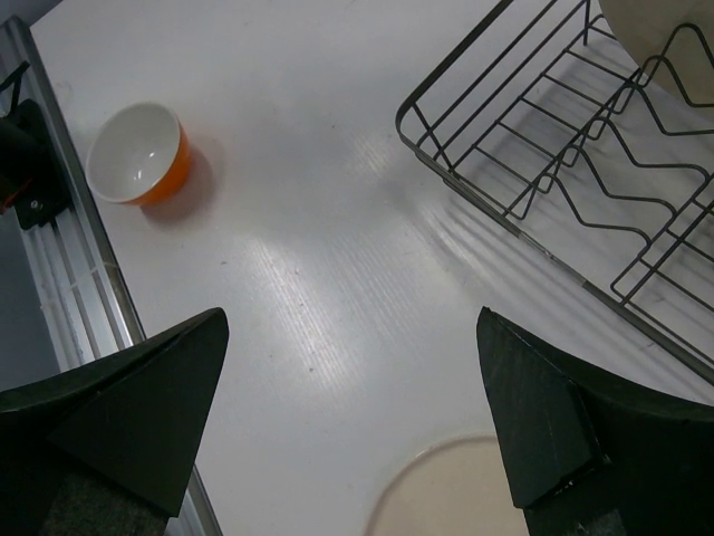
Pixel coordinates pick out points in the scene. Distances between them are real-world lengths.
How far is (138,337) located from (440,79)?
1.327ft

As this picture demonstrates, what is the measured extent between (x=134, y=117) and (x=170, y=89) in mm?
89

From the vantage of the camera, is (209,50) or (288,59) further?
(209,50)

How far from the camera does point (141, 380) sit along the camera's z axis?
0.312 feet

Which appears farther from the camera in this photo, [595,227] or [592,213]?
[592,213]

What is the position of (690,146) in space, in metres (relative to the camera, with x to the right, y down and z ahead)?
(0.262, -0.096, 0.351)

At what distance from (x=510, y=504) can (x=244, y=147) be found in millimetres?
419

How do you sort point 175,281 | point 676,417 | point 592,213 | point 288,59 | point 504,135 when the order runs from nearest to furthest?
point 676,417
point 592,213
point 504,135
point 175,281
point 288,59

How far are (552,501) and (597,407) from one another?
0.097 ft

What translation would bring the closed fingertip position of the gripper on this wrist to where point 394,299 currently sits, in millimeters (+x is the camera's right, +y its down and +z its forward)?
(30, 12, 239)

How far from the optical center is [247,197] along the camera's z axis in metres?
0.463

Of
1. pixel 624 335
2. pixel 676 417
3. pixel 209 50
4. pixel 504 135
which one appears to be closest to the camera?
pixel 676 417

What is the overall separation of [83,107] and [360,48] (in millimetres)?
387

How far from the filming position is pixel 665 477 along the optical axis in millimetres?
56

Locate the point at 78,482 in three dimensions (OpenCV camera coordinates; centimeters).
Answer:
(-5.0, 3.8, 7.5)

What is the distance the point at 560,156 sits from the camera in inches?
14.40

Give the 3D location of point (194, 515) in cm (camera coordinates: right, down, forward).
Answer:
(-15.0, 21.8, 37.9)

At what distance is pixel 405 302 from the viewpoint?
15.14 inches

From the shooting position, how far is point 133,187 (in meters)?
0.485

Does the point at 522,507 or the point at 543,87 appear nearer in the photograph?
the point at 522,507

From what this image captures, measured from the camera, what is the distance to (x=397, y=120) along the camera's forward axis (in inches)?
12.43

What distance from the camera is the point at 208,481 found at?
388mm

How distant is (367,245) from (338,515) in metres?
0.229

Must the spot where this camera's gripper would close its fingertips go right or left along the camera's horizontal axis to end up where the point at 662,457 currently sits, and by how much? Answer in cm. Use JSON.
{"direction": "right", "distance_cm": 4.3}

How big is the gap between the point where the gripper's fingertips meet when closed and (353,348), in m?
0.242

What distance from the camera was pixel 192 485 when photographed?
1.279 ft

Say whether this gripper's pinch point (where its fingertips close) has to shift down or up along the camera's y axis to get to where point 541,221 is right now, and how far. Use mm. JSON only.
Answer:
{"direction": "up", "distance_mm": 55}
